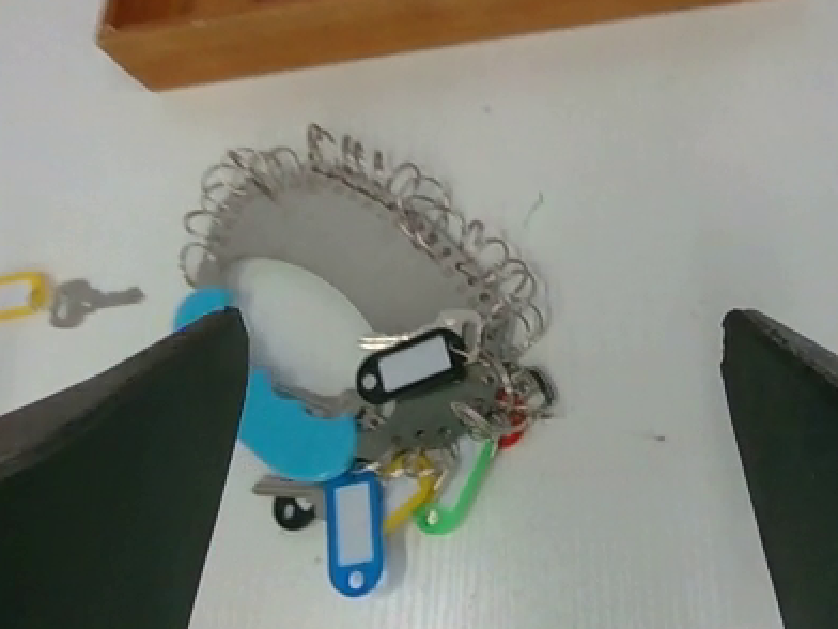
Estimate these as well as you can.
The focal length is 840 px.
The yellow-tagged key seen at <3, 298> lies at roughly 16.9 inches from the camera.
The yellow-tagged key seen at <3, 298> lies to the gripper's left.
